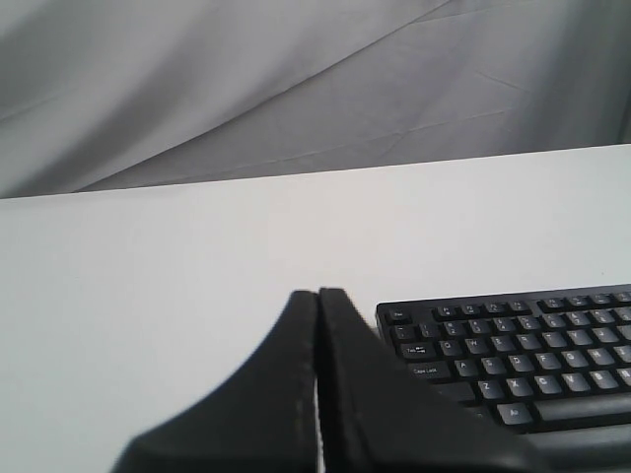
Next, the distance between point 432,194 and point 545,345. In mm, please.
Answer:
around 258 millimeters
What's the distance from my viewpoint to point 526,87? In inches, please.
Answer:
around 40.4 inches
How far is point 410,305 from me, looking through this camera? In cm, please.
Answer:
around 38.0 centimeters
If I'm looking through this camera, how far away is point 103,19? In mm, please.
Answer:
around 798 millimeters
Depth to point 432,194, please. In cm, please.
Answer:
around 57.4 centimeters
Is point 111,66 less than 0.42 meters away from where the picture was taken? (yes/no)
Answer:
no
